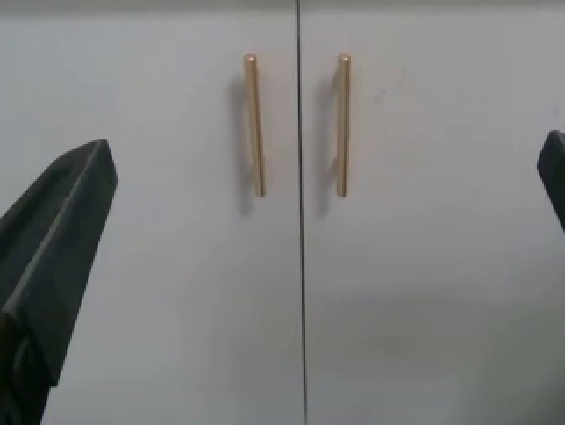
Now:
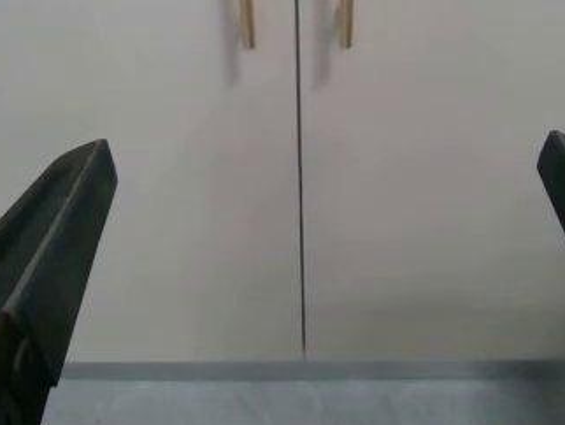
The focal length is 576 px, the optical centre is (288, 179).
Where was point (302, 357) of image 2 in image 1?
[303, 424]
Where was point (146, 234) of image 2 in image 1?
[166, 328]
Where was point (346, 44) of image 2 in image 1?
[342, 193]
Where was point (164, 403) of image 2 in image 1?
out of view
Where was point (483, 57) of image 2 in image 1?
[459, 196]
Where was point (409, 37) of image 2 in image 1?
[396, 182]
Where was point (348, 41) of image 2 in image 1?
[343, 191]
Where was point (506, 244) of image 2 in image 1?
[483, 337]
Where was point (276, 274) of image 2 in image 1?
[280, 359]
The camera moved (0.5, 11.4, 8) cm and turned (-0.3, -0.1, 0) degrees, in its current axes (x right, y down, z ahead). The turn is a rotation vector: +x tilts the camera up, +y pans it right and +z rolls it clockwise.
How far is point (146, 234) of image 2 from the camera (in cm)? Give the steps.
Match in image 1: (166, 328)
Lens distortion: small
Corrected for the turn = (166, 328) rotated by (0.3, 0.1, 0) degrees = (167, 325)
Shift in y = 325 - 234 = 91 px
Pixels from centre = 325 - 179 = 146 px
Depth = (focal length · move down - pixels from centre · move ahead) / shift = (576 · 11.4 - 146 · 8) / 91 = (6566.4 - 1168) / 91 = 5398.4 / 91 = 59.3 cm
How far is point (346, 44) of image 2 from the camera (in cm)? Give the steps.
Match in image 1: (342, 193)
Lens distortion: small
Corrected for the turn = (342, 193) rotated by (0.3, 0.1, 0) degrees = (343, 190)
Shift in y = 190 - 44 = 146 px
Pixels from centre = 190 - 179 = 11 px
Depth = (focal length · move down - pixels from centre · move ahead) / shift = (576 · 11.4 - 11 · 8) / 146 = (6566.4 - 88) / 146 = 6478.4 / 146 = 44.4 cm
